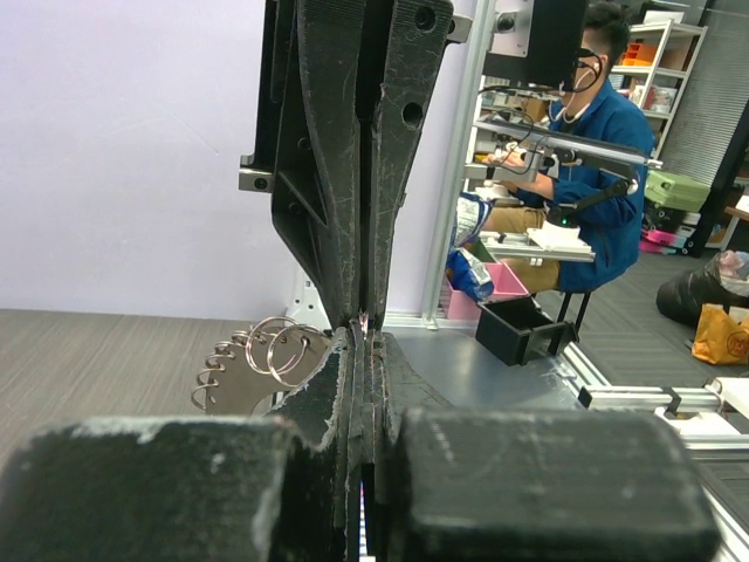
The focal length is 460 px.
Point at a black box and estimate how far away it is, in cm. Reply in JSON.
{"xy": [513, 330], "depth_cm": 81.1}
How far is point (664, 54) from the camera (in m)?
4.340
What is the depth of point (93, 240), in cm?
82.4
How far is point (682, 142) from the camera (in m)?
4.361
